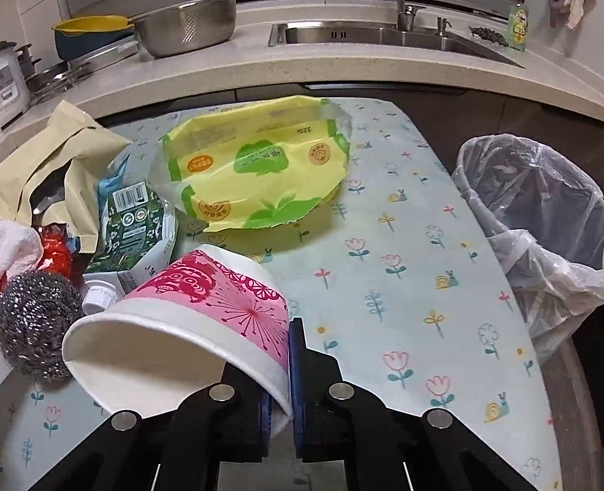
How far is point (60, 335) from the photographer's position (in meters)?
0.160

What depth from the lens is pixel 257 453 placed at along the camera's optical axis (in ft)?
0.202

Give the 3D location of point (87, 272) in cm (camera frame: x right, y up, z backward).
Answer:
(-14.5, -1.7, -17.8)

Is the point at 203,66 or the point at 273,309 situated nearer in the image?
the point at 273,309

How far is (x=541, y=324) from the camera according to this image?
0.227m

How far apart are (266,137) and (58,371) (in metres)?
0.247

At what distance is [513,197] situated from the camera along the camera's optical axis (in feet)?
1.316

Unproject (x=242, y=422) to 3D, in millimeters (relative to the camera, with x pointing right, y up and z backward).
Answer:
(-14, -43, -68)

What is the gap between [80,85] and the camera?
542 mm

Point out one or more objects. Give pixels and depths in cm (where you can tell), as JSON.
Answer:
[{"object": "pink-and-white paper cup", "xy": [189, 317], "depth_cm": 8.7}, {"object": "yellow-green wrapper", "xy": [259, 164], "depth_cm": 24.5}, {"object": "green carton", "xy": [132, 226], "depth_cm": 23.8}, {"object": "clear bag", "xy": [545, 236]}, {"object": "steel scourer", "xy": [35, 317], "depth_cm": 14.7}, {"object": "beige paper bag", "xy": [45, 164], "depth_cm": 19.4}]

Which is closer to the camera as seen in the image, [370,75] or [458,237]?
[458,237]

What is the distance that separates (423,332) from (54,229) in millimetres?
287

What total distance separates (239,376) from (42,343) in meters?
0.166

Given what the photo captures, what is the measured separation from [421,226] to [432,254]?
1.21 inches

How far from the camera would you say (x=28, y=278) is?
15.3 cm

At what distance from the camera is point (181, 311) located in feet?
0.291

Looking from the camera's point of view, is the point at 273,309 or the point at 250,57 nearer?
the point at 273,309

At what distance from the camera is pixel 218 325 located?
90 mm
